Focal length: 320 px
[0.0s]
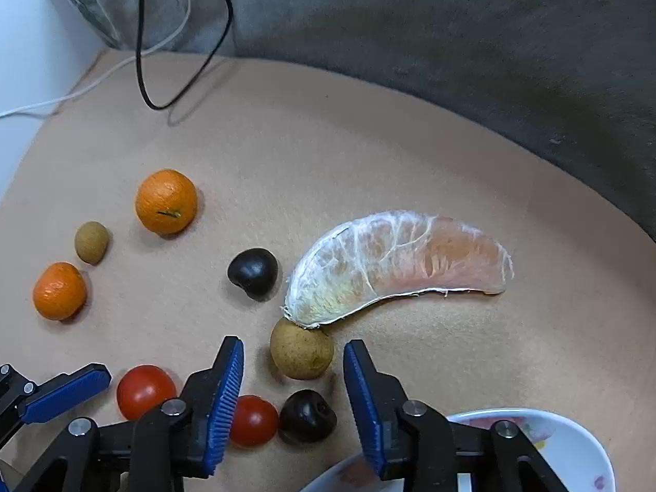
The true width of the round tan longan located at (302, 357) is 0.027 m.
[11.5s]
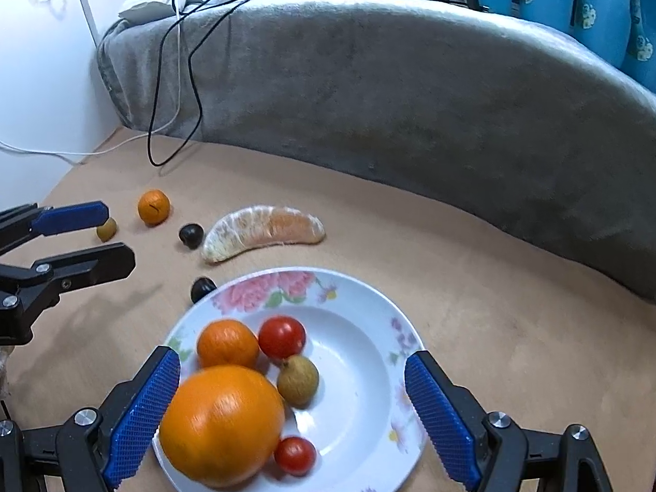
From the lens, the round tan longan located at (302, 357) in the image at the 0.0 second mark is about 0.126 m away.
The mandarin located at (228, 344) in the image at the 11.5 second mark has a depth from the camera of 0.191 m.
